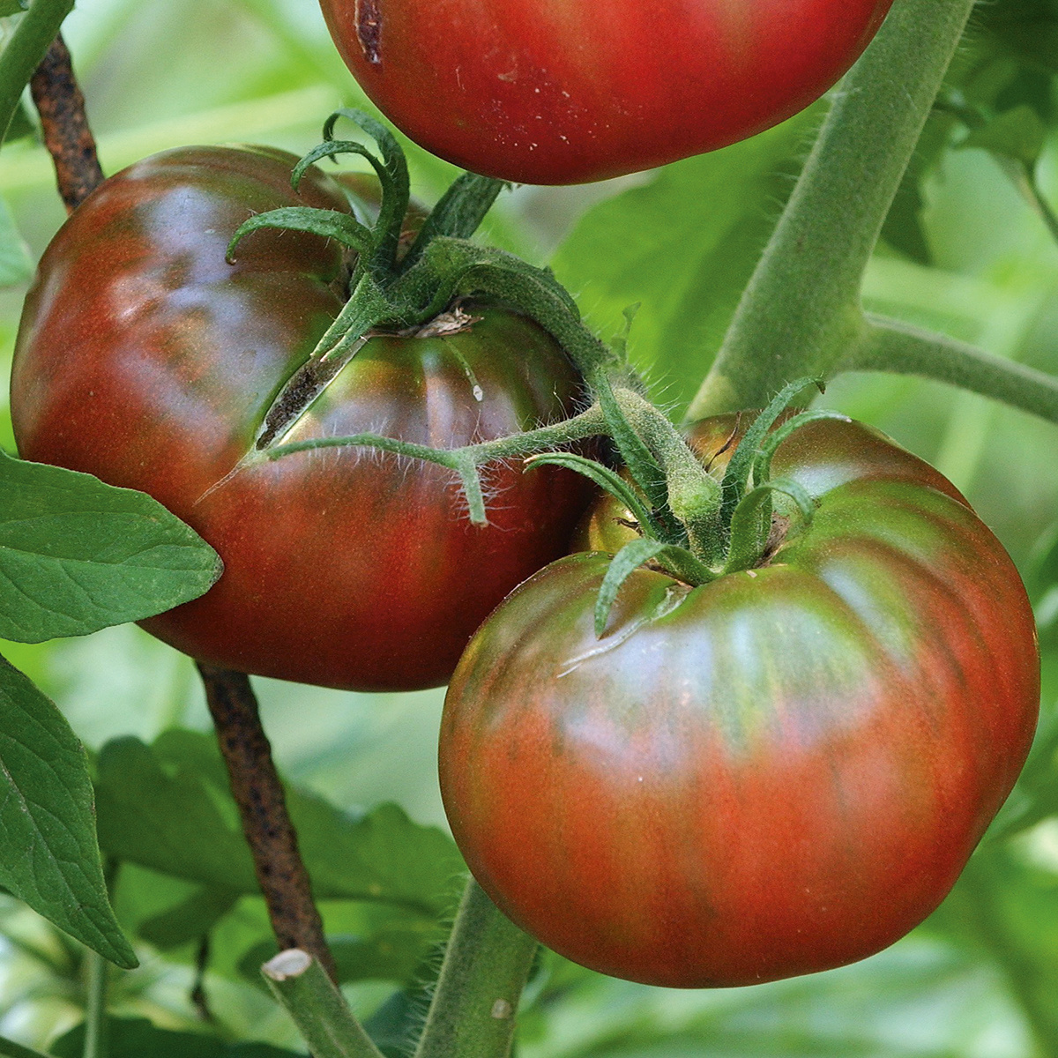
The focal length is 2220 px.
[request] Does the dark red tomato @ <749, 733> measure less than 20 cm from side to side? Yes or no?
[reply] yes
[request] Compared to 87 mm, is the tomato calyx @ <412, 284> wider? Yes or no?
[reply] no
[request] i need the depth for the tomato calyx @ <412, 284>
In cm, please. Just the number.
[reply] 35.9
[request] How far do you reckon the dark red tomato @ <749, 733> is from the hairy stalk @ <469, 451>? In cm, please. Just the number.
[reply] 6.0
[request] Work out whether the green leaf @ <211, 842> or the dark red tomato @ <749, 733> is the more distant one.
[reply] green leaf
